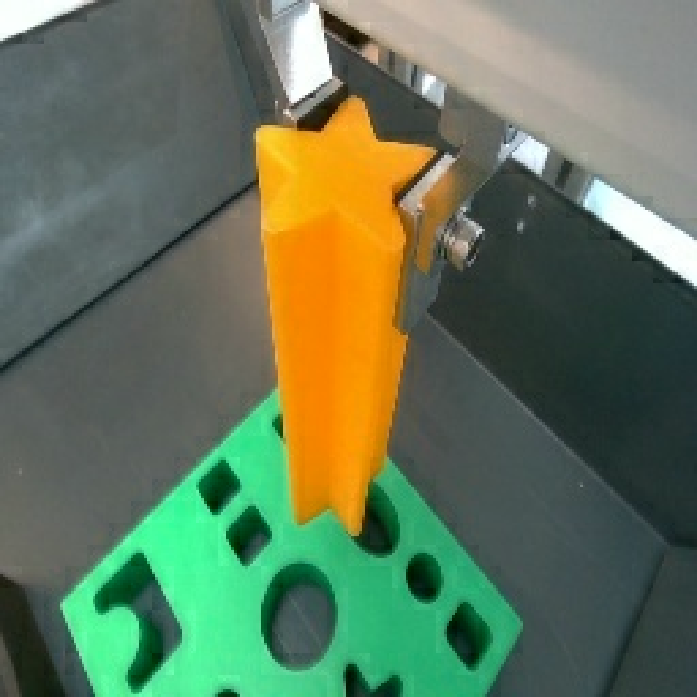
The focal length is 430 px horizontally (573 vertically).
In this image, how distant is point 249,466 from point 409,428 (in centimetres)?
15.8

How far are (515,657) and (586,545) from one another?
0.10m

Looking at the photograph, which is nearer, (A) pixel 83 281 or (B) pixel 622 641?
(B) pixel 622 641

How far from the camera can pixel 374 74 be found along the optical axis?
0.39 metres

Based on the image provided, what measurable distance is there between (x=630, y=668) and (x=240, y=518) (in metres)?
0.30

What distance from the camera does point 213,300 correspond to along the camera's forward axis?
1.580 feet

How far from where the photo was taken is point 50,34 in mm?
396

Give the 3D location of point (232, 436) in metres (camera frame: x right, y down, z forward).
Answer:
(-0.089, 0.055, 0.349)

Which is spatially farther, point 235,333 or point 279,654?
point 235,333

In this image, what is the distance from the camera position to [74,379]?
431 mm

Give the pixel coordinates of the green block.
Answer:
(161,586)

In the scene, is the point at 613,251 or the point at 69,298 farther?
the point at 69,298

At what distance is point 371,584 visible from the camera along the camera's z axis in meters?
0.30

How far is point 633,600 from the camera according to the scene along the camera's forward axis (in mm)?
346

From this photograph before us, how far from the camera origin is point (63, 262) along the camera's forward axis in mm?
469

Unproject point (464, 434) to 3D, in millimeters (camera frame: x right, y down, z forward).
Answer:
(119, 62, 409)

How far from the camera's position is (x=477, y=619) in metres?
0.30

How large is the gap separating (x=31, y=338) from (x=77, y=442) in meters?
0.12
